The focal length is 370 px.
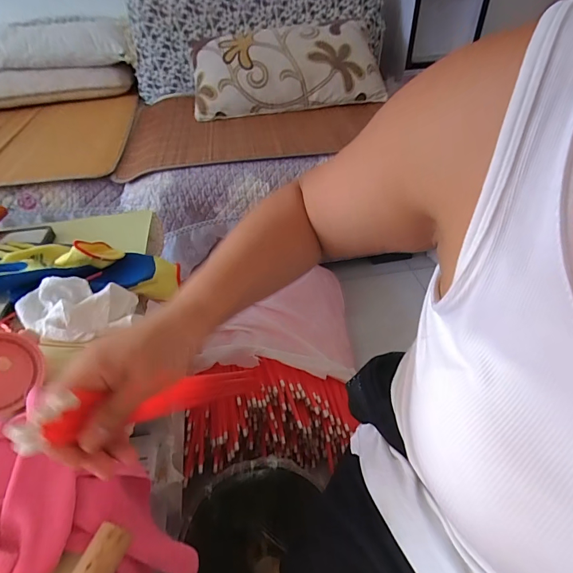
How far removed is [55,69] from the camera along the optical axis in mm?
1373

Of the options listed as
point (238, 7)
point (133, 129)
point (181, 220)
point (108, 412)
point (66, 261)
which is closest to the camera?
point (108, 412)

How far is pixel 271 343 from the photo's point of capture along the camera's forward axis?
77.7 cm

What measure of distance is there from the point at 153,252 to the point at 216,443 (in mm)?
384

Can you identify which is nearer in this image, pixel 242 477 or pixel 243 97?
pixel 242 477

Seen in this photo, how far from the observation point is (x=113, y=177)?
0.968m

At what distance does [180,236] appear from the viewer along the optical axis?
1.002 meters

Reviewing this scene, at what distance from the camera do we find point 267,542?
65.7 cm

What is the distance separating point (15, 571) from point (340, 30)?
5.288ft

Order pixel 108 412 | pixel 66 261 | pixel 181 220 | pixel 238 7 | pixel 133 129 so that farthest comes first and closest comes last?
pixel 238 7 → pixel 133 129 → pixel 181 220 → pixel 66 261 → pixel 108 412

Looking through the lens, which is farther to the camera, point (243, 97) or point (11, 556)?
point (243, 97)

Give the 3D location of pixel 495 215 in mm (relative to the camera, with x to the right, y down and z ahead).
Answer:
(112, -38, 196)

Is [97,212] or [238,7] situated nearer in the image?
[97,212]

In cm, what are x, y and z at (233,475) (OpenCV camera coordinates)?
(-8.1, 28.9, 56.1)

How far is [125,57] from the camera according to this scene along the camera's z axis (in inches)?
52.70

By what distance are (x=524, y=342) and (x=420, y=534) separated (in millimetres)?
196

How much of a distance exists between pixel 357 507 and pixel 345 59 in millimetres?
1379

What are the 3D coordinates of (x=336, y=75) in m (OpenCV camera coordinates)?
(0.171, -0.727, 1.262)

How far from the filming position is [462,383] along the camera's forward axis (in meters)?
0.238

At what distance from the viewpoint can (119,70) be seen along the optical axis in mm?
1382

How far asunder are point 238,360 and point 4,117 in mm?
1487

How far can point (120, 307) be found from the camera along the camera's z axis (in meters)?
0.477

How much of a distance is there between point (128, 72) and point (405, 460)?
5.256 feet
